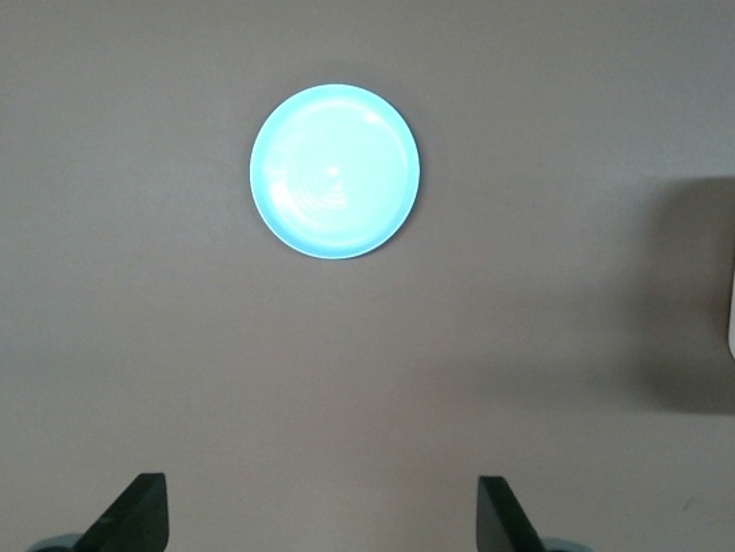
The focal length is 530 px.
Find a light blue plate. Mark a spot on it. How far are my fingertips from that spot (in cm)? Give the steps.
Where the fingertips would meet: at (321, 505), depth ≈ 16.4 cm
Light blue plate: at (333, 157), depth ≈ 57.8 cm
Ahead = object depth - fingertip depth = 57.8 - 16.4 = 41.4 cm
Right of the fingertips ≈ -1.3 cm
Down from the fingertips ≈ -22.6 cm
Distance = √(ahead² + right² + down²) = √(41.4² + (-1.3)² + (-22.6)²) = 47.2 cm
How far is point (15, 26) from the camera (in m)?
0.60
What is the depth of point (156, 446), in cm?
65.1
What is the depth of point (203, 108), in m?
0.59
